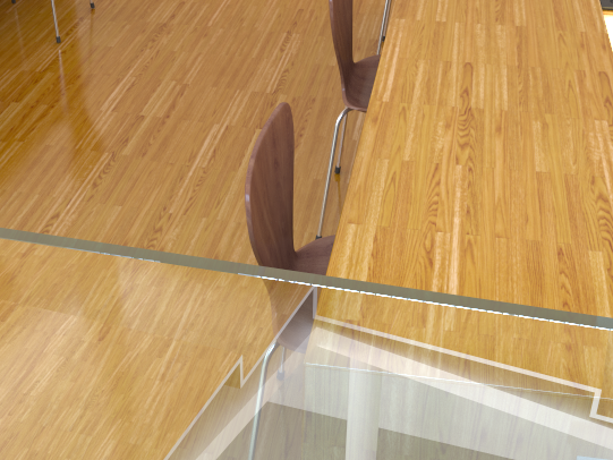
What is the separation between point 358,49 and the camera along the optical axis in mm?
3952

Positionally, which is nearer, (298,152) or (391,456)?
(391,456)

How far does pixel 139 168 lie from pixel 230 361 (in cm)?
185

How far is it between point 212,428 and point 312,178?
1.72 m

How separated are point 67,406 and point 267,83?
7.73ft

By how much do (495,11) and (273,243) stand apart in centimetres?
110

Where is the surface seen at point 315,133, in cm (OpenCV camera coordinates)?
(3, -32, 332)

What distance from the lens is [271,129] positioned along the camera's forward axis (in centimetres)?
180

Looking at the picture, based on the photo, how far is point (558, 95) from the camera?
2.13m

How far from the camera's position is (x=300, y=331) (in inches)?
50.3

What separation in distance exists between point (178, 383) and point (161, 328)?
0.09m

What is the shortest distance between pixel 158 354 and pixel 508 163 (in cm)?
82

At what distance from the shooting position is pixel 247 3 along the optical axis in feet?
14.4

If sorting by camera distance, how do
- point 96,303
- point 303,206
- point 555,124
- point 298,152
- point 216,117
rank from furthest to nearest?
point 216,117, point 298,152, point 303,206, point 555,124, point 96,303

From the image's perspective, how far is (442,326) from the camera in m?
1.22

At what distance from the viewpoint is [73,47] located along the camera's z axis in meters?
3.94

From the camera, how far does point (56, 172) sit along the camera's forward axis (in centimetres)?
307

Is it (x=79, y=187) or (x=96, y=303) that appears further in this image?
(x=79, y=187)

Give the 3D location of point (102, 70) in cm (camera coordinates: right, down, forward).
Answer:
(-76, -59, 374)

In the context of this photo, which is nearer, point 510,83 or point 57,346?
point 57,346

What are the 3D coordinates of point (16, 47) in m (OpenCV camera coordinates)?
(-1.14, -0.72, 3.93)

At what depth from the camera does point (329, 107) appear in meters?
3.49

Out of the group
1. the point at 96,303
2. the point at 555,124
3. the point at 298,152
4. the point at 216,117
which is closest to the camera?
the point at 96,303
